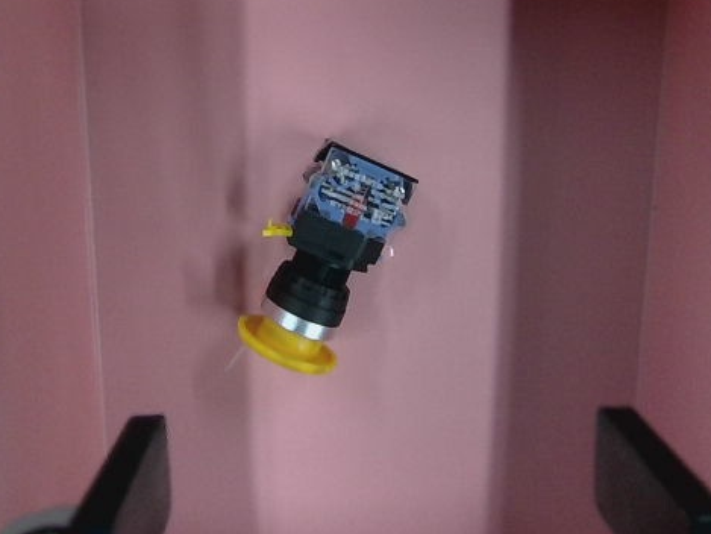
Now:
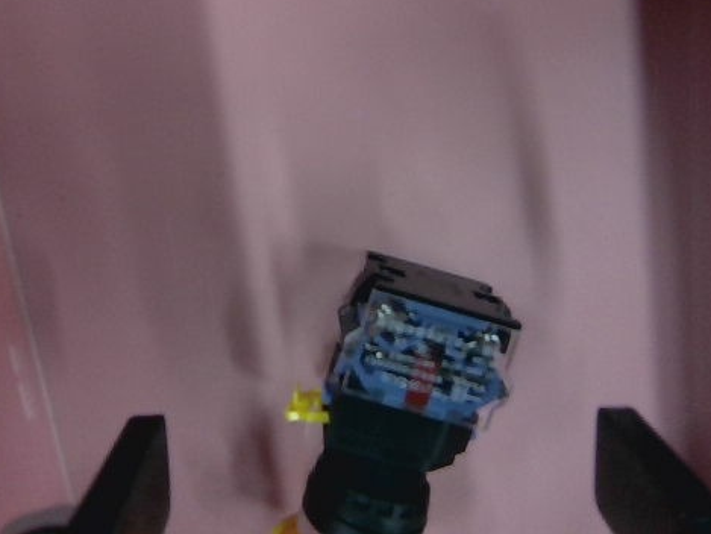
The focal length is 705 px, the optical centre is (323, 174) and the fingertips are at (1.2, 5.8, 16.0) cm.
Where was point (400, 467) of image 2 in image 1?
[334, 266]
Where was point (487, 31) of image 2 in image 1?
[417, 7]
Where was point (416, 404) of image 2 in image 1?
[349, 223]
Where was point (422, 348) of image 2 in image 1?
[357, 187]
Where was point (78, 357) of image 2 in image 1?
[121, 188]
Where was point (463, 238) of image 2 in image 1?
[388, 138]
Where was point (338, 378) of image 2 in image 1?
[303, 205]
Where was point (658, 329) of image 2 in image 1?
[504, 217]
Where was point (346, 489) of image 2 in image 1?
[298, 276]
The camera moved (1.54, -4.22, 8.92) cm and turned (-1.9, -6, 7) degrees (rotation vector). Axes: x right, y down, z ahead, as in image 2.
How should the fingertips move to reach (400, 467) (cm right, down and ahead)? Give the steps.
Match in image 1: (334, 266)
Lens distortion: small
Corrected for the turn = (334, 266) rotated by (1.9, 6, -7) degrees = (418, 236)
Parallax in y = 236 - 467 = -231 px
Pixels from centre = 236 - 174 = 62 px
Depth = (focal length · move down - pixels from centre · move ahead) / parallax = (705 · (-4.22) - 62 · 8.92) / (-231) = (-2975.1 - 553.04) / (-231) = -3528.14 / (-231) = 15.3 cm
Right of the camera = (x - centre x) · depth / focal length = (400 - 323) · 15.3 / 705 = 1.7 cm
Down from the camera = (y - centre y) · depth / focal length = (467 - 174) · 15.3 / 705 = 6.4 cm
From the fingertips = (right, down, depth) - fingertips = (1.7, 6.4, 15.3) - (1.2, 5.8, 16.0) = (0.5, 0.6, -0.7) cm
Between the fingers? yes
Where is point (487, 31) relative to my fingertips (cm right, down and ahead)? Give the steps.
Match in image 1: (417, 7)
Lens distortion: small
Corrected for the turn = (417, 7) rotated by (1.9, 6, -7) degrees = (471, -36)
Parallax in y = -36 - 31 = -67 px
Pixels from centre = -36 - 174 = -210 px
Depth = (focal length · move down - pixels from centre · move ahead) / parallax = (705 · (-4.22) - (-210) · 8.92) / (-67) = (-2975.1 - (-1873.2)) / (-67) = -1101.9 / (-67) = 16.4 cm
Right of the camera = (x - centre x) · depth / focal length = (487 - 323) · 16.4 / 705 = 3.8 cm
Down from the camera = (y - centre y) · depth / focal length = (31 - 174) · 16.4 / 705 = -3.3 cm
From the fingertips = (right, down, depth) - fingertips = (3.8, -3.3, 16.4) - (1.2, 5.8, 16.0) = (2.6, -9.1, 0.4) cm
Between the fingers? no
